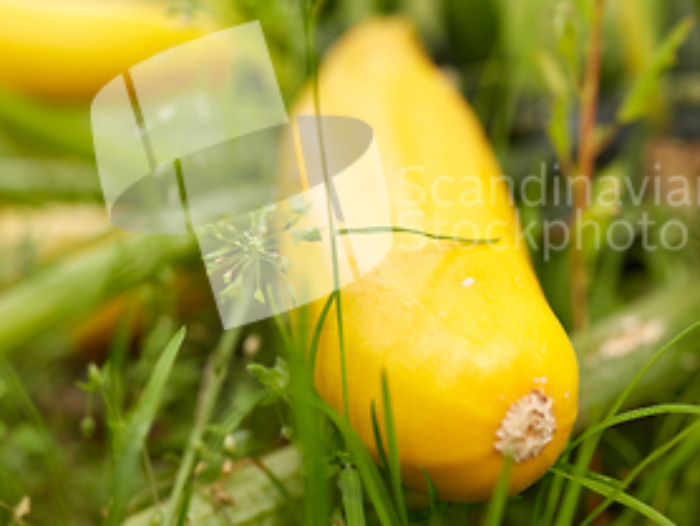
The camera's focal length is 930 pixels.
### I want to know how far point (386,338) is from the camera. Use meters. Roughly is fine. Use a full sentence.
The distance between the lens and point (386,338) is 0.28 m.

### What depth would a depth sensor at the camera report for the green stem at (187,466) in meters? Roughly is fine. Use a full sentence.
Looking through the camera, the green stem at (187,466) is about 0.29 m away.

### Along the viewing direction, how far away is the green grass blade at (137,441) in meters? Roughly is fine. Use a full sentence.
Along the camera's viewing axis, the green grass blade at (137,441) is 0.26 m out.

### Looking at this photo, what's the depth of the yellow squash at (441,288) in meters? Roughly is fine. Use a full sentence.
From the lens, the yellow squash at (441,288) is about 0.29 m away.

### Less than 0.6 m between the lens and point (426,308)? True or false?
True.

### What's the z-distance of point (441,451) from the camera in meters? Roughly is fine. Use a full sentence.
Point (441,451) has a depth from the camera of 0.26 m.

### Depth of point (519,411) from the viewer in meters? Roughly is fine. Use a full sentence.
Point (519,411) is at a depth of 0.26 m.

### Estimate the distance that separates the green grass blade at (137,441) and the green stem at (187,466). Use meters. Roughly is fine. Use a full sentence.
Between the green grass blade at (137,441) and the green stem at (187,466), the distance is 0.04 m.

